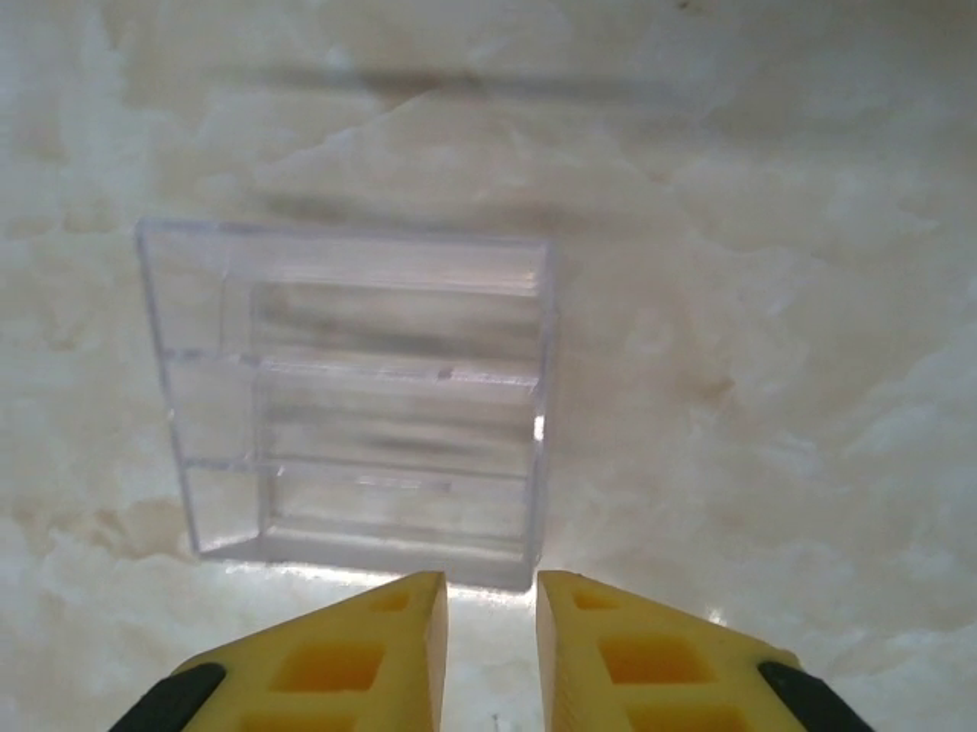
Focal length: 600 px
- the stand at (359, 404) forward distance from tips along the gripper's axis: 4.7 inches
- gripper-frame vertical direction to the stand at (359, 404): down
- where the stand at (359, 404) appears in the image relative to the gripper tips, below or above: above
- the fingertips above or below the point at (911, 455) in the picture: below
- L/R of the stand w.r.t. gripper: left
